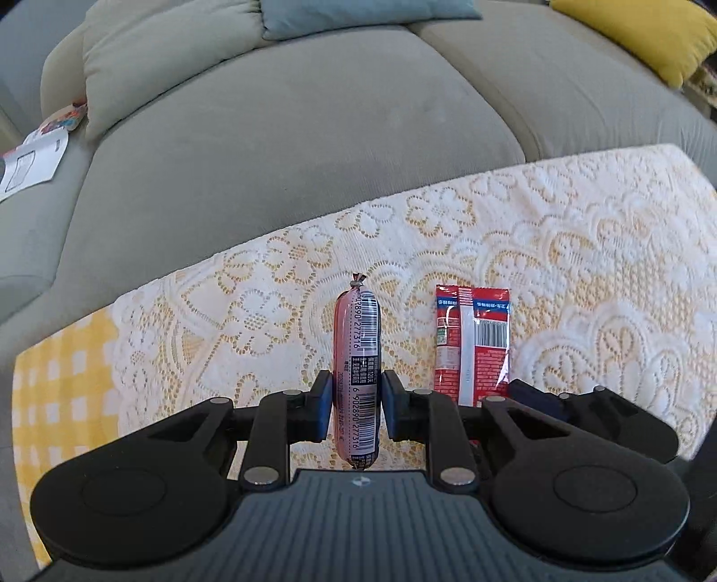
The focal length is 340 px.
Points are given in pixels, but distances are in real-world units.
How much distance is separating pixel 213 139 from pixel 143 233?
6.12 inches

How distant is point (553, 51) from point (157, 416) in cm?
80.6

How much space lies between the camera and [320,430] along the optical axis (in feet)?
0.335

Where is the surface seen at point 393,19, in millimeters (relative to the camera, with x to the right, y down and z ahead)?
(63, -533, 469)

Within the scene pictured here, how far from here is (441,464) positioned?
0.210 ft

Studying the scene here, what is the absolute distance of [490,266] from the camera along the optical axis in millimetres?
269

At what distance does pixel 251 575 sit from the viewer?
0.118 feet

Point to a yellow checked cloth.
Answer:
(58, 384)

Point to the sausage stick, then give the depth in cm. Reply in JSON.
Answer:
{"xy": [357, 376], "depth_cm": 14.2}

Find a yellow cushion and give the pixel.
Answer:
(636, 32)

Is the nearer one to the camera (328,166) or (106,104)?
(328,166)

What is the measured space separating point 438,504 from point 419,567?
0.015 metres

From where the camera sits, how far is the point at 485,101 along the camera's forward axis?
394mm

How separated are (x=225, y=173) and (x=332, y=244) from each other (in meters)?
0.179

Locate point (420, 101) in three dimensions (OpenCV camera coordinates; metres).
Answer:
(0.079, -0.257, 0.377)

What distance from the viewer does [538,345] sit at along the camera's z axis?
237 millimetres

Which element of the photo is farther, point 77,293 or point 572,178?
point 77,293

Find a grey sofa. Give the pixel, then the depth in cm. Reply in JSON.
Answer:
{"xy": [291, 134], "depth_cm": 36.6}

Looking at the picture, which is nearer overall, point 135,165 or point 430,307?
point 430,307

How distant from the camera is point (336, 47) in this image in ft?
1.460

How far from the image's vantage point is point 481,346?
0.771ft
